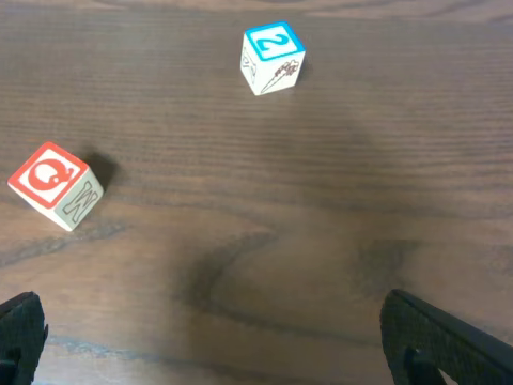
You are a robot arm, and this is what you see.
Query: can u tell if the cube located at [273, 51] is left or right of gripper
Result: right
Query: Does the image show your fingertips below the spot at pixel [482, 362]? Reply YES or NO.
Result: NO.
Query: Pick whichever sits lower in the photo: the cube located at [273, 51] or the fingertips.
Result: In the photo, the fingertips appear lower than the cube located at [273, 51].
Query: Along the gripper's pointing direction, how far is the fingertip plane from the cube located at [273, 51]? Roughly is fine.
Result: That'd be 15 centimeters.
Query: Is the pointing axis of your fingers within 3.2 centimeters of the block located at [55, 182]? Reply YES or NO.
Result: NO.
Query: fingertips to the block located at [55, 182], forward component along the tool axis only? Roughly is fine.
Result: Approx. 9 centimeters.
